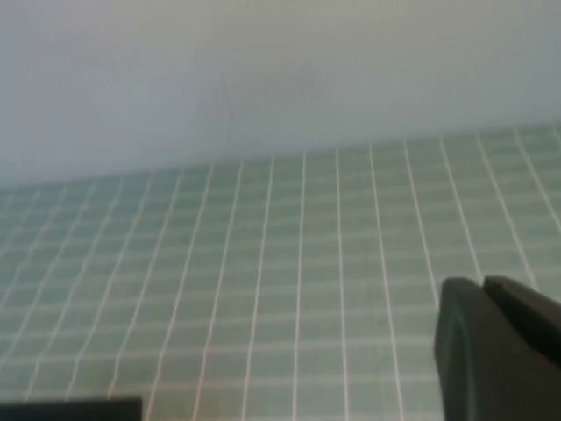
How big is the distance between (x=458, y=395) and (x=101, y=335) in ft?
1.95

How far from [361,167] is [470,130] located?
0.544ft

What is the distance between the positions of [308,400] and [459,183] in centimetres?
36.1

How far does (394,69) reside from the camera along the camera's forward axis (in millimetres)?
715

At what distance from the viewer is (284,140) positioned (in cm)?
79.6

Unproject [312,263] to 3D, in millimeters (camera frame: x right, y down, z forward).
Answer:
(41, 51, 651)

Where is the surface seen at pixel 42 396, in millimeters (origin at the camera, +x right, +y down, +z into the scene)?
(-258, 191, 587)

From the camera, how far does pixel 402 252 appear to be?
24.92 inches

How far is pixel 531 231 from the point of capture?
0.61m

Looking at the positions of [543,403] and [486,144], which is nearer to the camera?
[543,403]

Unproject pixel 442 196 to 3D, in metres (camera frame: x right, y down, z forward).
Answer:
(0.212, -0.032, 0.691)

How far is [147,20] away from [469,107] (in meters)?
0.45

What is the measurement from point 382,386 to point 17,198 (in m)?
0.72

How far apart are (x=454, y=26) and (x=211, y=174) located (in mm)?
410

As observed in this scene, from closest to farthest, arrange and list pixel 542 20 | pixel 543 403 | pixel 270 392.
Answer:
pixel 543 403, pixel 270 392, pixel 542 20

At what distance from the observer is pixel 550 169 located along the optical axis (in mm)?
684

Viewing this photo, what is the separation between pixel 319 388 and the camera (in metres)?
0.52

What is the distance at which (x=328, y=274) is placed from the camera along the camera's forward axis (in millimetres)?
632

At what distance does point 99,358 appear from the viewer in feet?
2.00

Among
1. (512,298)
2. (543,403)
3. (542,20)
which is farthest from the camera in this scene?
(542,20)

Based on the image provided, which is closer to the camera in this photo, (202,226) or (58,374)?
(58,374)

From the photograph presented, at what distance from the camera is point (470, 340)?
0.09 meters

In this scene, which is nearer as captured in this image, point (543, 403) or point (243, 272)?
point (543, 403)
